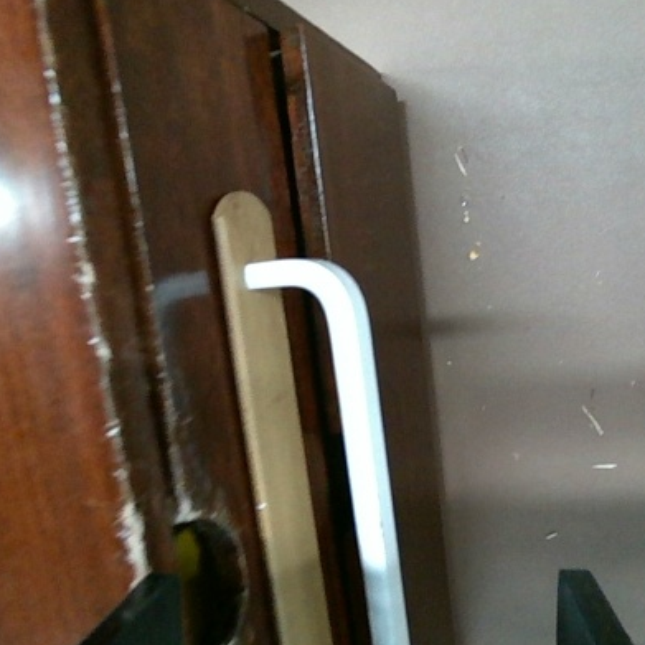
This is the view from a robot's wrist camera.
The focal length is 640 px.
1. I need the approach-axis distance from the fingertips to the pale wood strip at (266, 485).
16 mm
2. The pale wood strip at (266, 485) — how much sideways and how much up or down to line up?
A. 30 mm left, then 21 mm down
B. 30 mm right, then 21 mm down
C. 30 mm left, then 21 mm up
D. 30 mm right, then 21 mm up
C
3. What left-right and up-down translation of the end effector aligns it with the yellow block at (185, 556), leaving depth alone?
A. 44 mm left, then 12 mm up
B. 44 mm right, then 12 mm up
A
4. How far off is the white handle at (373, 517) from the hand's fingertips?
20 mm
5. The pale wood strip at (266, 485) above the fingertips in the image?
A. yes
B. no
A
